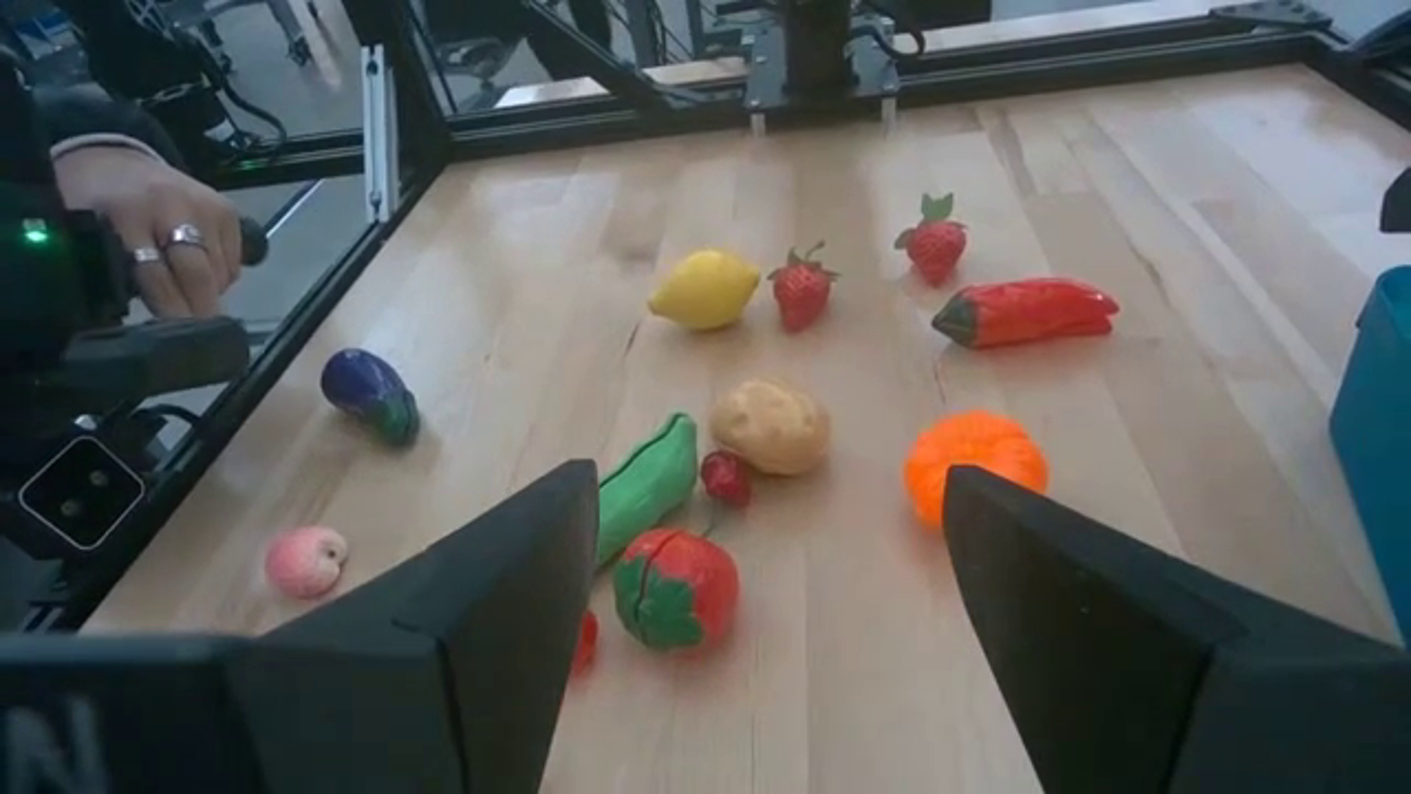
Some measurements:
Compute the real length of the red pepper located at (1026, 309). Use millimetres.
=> 87 millimeters
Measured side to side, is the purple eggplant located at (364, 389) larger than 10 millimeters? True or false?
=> True
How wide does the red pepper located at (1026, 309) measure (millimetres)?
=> 29 millimeters
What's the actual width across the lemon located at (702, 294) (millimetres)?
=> 45 millimeters
